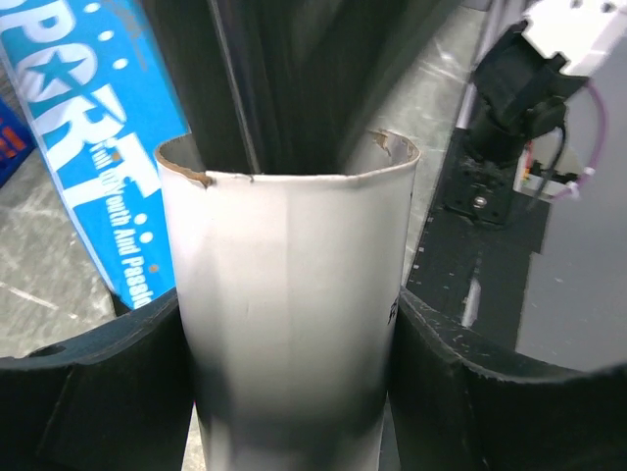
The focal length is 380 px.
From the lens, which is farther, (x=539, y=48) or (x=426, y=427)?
(x=539, y=48)

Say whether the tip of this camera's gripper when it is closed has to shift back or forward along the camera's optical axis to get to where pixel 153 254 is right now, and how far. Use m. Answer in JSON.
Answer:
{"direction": "forward", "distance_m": 0.252}

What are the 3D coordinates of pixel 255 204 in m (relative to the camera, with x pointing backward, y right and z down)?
(-0.072, -0.011, -0.006)

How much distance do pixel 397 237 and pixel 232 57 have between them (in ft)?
0.17

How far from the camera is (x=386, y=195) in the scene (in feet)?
0.26

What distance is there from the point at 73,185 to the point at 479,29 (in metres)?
0.58

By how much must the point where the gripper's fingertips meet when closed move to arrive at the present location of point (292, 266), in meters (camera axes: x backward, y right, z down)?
(0.072, 0.002, -0.012)

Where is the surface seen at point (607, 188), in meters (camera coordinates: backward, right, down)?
(-0.435, 0.339, -0.056)

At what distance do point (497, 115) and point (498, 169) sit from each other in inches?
3.89

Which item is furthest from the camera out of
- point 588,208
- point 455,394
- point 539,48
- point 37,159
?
point 37,159

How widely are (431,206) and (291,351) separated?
381 mm

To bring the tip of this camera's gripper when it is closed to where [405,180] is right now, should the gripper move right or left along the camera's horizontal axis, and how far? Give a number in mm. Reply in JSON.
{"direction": "right", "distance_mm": 26}

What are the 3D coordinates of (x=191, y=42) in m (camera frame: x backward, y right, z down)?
(-0.068, -0.021, -0.035)

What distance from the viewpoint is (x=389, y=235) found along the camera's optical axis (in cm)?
8.5

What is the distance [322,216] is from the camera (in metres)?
0.07

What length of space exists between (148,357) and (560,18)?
0.38 metres

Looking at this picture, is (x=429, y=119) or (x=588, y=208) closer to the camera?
(x=588, y=208)

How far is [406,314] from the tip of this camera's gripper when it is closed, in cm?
5.4

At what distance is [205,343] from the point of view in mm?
92

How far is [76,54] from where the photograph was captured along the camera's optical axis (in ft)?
1.64

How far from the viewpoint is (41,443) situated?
0.190 ft

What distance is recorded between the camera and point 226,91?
0.07 metres

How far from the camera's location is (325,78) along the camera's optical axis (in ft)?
0.23

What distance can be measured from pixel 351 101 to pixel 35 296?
457 millimetres

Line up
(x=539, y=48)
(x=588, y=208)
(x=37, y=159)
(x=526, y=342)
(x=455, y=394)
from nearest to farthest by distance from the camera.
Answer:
(x=455, y=394), (x=539, y=48), (x=526, y=342), (x=588, y=208), (x=37, y=159)

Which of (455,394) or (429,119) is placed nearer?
(455,394)

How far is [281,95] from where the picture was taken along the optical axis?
2.72 inches
